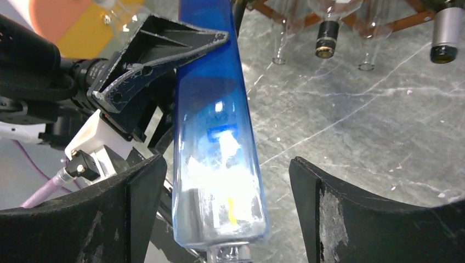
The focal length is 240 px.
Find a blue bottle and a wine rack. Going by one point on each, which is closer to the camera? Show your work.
Blue bottle: at (220, 216), depth ≈ 14.9 cm
Wine rack: at (423, 16), depth ≈ 39.4 cm
Depths: 14.9 < 39.4
Closer: blue bottle
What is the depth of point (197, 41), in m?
0.215
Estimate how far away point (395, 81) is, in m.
0.466
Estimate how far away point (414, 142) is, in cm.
43.8
